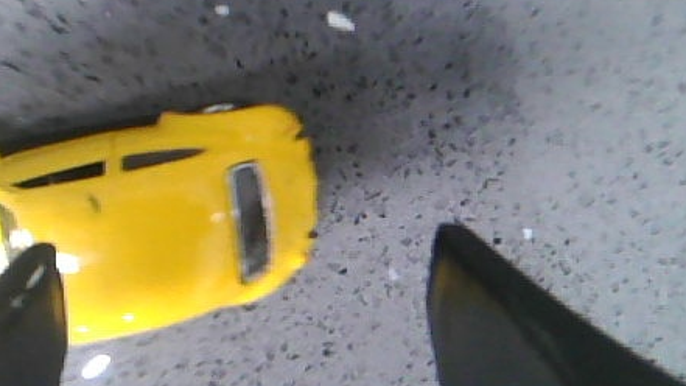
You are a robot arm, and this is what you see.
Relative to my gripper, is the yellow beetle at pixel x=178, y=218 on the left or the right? The yellow beetle at pixel x=178, y=218? left.
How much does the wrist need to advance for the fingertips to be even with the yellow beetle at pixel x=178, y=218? 41 mm or so.
